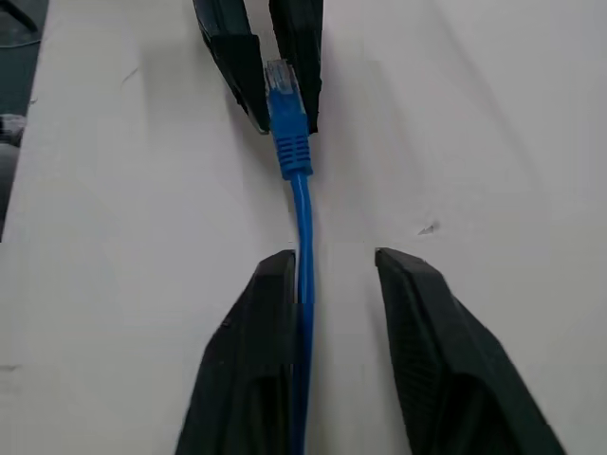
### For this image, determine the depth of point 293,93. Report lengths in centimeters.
13.3

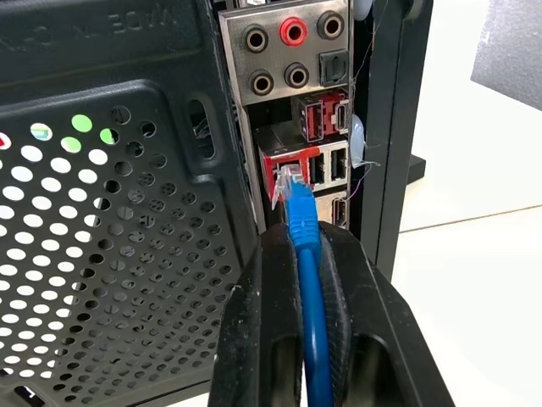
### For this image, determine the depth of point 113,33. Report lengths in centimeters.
8.8

